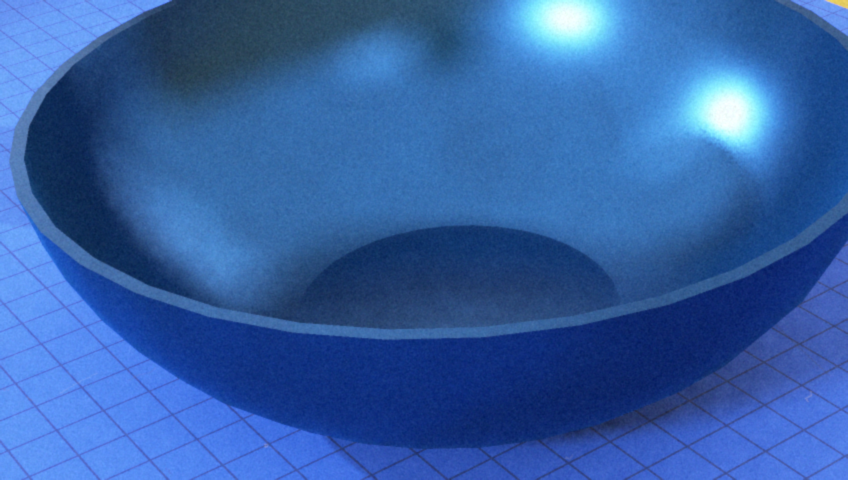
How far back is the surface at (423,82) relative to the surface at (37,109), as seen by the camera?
7.5 cm
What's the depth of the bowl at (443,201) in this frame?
41.1 cm
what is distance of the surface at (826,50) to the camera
36.2 cm
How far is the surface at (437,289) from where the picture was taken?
37.8 cm
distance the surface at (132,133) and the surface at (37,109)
3.7 cm
